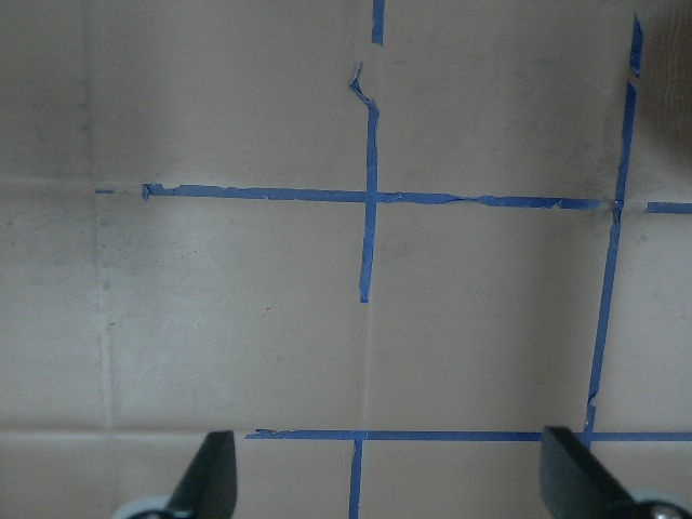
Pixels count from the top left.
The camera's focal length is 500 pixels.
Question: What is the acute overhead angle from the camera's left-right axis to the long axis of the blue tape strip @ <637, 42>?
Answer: About 88°

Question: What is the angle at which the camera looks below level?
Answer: About 79°

